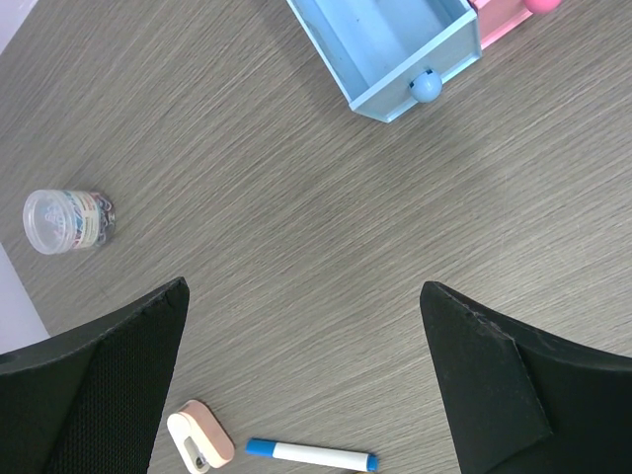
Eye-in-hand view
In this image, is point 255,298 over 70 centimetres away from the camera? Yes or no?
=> no
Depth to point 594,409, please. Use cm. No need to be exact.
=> approximately 6 centimetres
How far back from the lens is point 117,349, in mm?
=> approximately 94 millimetres
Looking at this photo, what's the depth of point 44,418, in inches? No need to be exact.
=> approximately 3 inches
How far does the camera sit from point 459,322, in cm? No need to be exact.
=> approximately 11 centimetres
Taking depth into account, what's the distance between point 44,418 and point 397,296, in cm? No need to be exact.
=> approximately 25 centimetres
